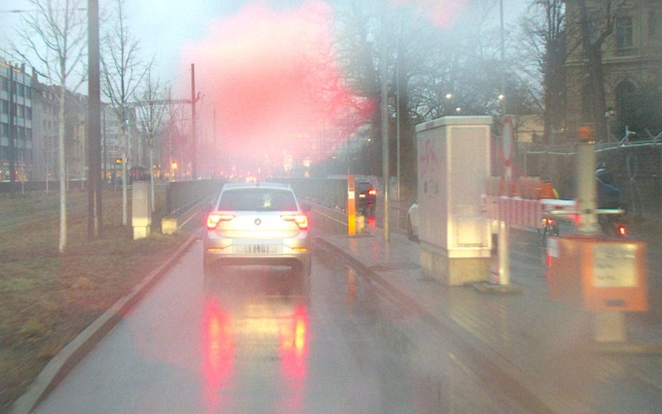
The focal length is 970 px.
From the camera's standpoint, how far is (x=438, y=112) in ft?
42.4

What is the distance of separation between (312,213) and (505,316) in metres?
3.76

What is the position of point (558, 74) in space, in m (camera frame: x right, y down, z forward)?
(2.45, -1.36, 10.49)

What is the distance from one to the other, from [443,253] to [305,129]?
2.69 m

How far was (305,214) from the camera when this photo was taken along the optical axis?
14.5 metres

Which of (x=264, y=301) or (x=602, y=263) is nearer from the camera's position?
(x=602, y=263)

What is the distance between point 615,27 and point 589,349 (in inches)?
156

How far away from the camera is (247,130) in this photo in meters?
14.2

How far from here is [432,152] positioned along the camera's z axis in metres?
14.0

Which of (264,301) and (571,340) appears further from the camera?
(264,301)

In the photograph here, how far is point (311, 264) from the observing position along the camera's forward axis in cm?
1436

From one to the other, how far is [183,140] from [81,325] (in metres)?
49.9

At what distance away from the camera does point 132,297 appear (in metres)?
11.8

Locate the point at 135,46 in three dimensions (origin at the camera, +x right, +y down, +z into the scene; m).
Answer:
(-5.84, -4.57, 28.66)

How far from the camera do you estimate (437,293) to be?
12.9 meters

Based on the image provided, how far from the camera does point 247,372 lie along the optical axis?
14184mm

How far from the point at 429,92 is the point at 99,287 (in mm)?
4942

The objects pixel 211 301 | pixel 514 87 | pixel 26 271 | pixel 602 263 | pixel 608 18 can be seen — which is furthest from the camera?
pixel 26 271

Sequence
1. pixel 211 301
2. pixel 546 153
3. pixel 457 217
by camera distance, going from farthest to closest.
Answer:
pixel 211 301
pixel 457 217
pixel 546 153

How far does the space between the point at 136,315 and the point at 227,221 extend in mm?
3477

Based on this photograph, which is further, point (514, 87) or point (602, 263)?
point (514, 87)

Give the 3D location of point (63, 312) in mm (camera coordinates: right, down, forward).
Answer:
(-2804, 1048, 10145)

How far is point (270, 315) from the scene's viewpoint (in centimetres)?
1431
